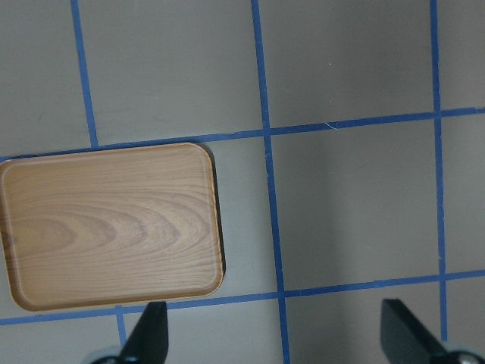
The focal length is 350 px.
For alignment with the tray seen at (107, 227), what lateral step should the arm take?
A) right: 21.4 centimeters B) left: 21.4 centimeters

B

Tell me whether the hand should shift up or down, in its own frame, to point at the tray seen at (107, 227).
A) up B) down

B

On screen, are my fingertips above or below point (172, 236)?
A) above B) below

B

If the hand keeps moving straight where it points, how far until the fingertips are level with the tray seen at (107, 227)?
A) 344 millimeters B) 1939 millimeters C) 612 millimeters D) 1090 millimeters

A

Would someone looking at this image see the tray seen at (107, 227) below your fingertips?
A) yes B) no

B

